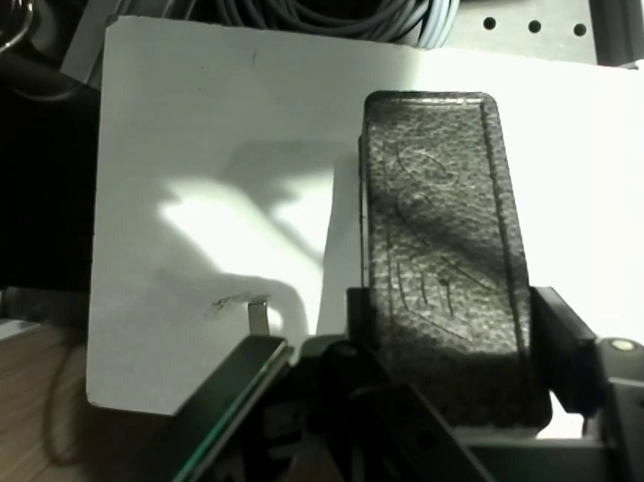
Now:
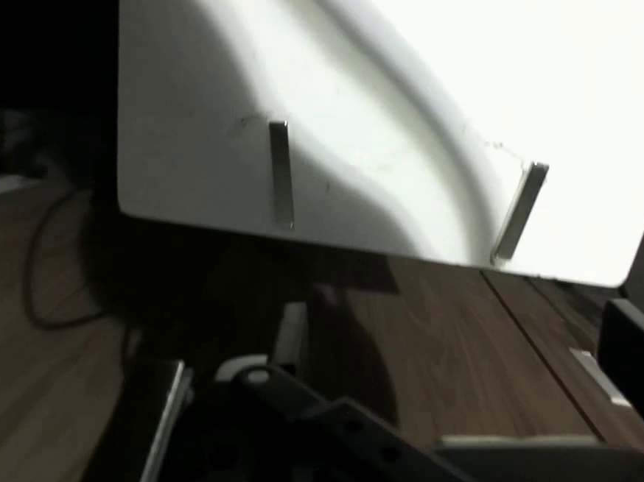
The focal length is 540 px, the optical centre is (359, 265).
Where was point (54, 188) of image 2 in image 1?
[54, 332]
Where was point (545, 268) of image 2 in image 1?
hidden
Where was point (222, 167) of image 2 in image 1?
[198, 350]
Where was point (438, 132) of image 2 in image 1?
hidden
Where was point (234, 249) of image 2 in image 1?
hidden
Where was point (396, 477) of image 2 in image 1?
on the gripper
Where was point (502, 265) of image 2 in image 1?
hidden
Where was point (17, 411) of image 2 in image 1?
out of view
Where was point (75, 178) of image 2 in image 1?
[76, 320]
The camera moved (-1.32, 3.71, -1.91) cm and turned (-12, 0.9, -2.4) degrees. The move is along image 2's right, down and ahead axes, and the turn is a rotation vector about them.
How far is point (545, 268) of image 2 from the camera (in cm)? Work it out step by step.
In image 1: hidden, so can't triangulate
Estimated depth ~ 30.4 cm
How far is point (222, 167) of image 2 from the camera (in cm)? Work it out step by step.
In image 1: (198, 350)
Lens distortion: small
With the camera's turn undone = (198, 350) rotated by (12, -0.9, 2.4) degrees = (189, 229)
Shift in y = 229 - 167 = 62 px
Pixels from centre = 229 - 265 = -36 px
Depth = (focal length * move down - pixels from centre * move ahead) / shift = (540 * 3.71 - (-36) * (-1.91)) / 62 = (2003.4 - 68.76) / 62 = 1934.64 / 62 = 31.2 cm
